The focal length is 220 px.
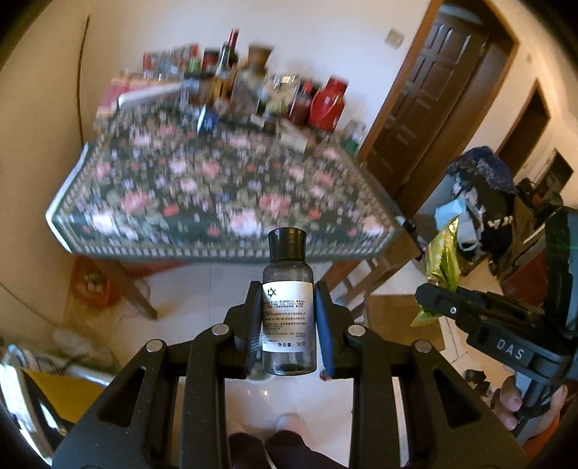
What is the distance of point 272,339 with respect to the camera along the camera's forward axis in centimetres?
10.2

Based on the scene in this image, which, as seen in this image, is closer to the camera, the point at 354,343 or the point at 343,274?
the point at 354,343

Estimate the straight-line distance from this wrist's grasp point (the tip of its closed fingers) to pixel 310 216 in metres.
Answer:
0.288

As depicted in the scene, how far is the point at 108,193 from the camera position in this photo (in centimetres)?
31.1

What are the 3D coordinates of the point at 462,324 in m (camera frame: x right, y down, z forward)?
(0.106, 0.056, 0.096)

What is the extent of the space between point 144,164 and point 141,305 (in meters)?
0.541

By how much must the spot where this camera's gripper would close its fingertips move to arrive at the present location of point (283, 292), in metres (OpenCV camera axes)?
(-0.002, -0.005, -0.022)

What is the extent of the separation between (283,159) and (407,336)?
0.664 meters

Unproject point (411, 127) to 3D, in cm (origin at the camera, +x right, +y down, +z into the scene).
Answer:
(106.3, -90.6, 155.4)

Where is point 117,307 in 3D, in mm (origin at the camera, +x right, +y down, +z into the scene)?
(-779, 342, 748)

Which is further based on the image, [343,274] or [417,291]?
[343,274]

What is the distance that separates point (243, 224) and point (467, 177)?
1570mm

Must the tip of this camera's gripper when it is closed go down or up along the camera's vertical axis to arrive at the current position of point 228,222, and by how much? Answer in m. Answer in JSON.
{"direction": "up", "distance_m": 0.051}

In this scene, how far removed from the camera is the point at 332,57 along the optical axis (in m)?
0.727

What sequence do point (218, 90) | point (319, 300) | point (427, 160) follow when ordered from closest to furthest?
point (319, 300), point (218, 90), point (427, 160)

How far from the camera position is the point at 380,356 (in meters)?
0.061

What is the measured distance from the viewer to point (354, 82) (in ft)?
2.734

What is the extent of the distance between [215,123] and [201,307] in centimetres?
77.2

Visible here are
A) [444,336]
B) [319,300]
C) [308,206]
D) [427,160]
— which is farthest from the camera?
[427,160]

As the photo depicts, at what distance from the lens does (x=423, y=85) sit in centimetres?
129.7

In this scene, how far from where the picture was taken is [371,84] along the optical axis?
842 millimetres

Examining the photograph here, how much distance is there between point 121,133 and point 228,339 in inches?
23.27

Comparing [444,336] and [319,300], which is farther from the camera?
[444,336]

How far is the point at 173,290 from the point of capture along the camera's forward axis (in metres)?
0.911

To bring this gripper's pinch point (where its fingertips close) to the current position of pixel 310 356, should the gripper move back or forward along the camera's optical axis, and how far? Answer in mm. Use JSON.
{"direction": "back", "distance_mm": 30}

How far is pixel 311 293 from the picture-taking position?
0.371 feet

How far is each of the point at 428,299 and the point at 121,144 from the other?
63.3 centimetres
